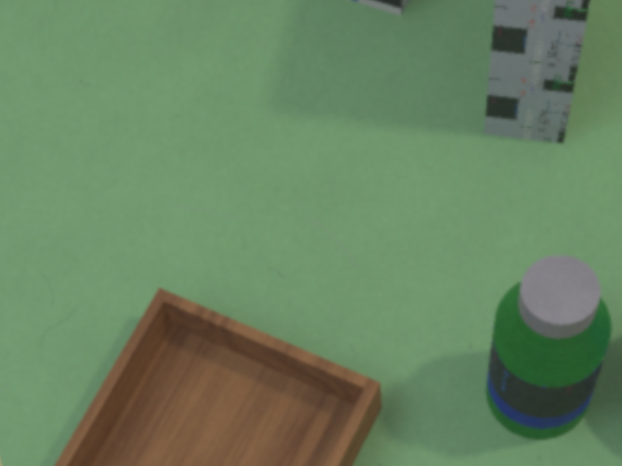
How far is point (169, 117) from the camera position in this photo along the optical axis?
70.2 cm

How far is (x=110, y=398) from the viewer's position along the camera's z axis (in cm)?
59.9

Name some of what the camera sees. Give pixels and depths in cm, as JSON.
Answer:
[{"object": "bottle", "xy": [548, 348], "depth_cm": 53.0}]

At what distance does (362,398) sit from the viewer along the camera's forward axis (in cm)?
58.6

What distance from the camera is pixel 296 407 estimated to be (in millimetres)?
615
